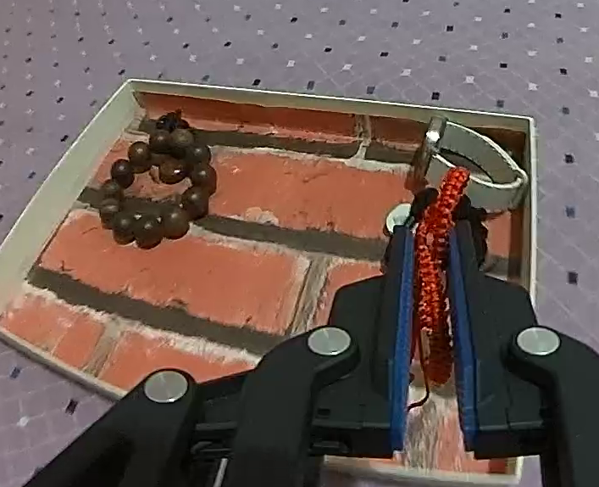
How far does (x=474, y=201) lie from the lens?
0.303 m

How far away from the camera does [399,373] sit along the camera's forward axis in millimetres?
76

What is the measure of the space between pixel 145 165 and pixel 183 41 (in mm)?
192

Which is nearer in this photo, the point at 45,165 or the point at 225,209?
the point at 225,209

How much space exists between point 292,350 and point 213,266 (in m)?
0.260

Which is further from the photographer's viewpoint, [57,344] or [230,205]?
[230,205]

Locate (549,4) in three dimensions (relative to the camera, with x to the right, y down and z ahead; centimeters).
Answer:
(25.6, -24.2, 45.6)

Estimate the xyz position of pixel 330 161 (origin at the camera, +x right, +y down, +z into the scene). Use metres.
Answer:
(0.022, -0.059, 0.373)

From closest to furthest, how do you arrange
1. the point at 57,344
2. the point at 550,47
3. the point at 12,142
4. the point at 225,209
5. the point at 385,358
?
1. the point at 385,358
2. the point at 57,344
3. the point at 225,209
4. the point at 550,47
5. the point at 12,142

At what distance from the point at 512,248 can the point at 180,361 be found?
8.23 inches

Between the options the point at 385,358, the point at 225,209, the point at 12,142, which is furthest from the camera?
the point at 12,142

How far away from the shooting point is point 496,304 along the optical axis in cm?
8.3

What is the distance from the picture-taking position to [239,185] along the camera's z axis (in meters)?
0.374

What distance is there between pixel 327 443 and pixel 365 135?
330mm

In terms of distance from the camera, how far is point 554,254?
294mm

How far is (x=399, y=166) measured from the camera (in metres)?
0.360

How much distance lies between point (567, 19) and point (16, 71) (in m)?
0.622

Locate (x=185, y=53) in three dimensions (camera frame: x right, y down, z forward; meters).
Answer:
(-0.120, -0.182, 0.497)

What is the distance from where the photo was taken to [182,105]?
420 mm

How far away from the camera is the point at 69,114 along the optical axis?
46.9cm

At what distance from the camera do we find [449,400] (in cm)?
25.7

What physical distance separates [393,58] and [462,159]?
0.139 m

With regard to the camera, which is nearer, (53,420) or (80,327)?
(53,420)
